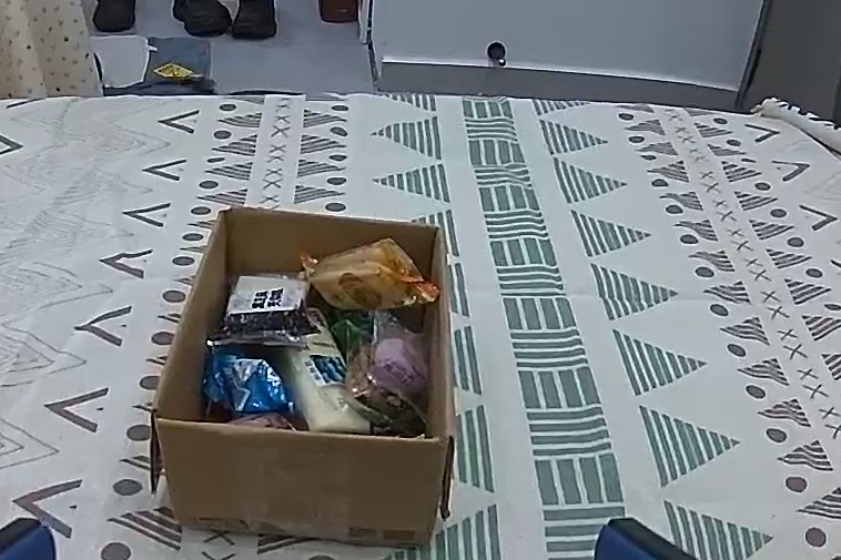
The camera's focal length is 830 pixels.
Query: Cutting away the image from the bottom up, is the orange snack packet at (370, 277) gone before the pale long packet at (325, 390)?
Result: no
Query: Starting at the middle of the photo, does the path to the black packet at (266, 307) head towards or away from the left border?
Result: towards
Query: For a vector drawn from the orange snack packet at (370, 277) to the blue wrapper at (242, 383) in image coordinates, does its horizontal component point right or left?
Result: left
